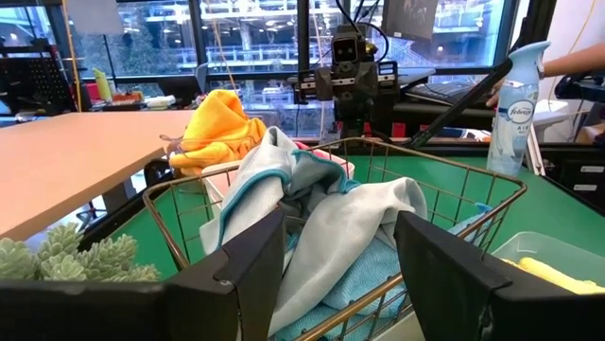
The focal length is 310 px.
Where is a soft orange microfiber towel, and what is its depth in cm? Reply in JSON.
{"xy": [223, 134], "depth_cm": 56.5}
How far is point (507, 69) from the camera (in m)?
0.590
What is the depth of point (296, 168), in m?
0.246
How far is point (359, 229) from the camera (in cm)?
23.3
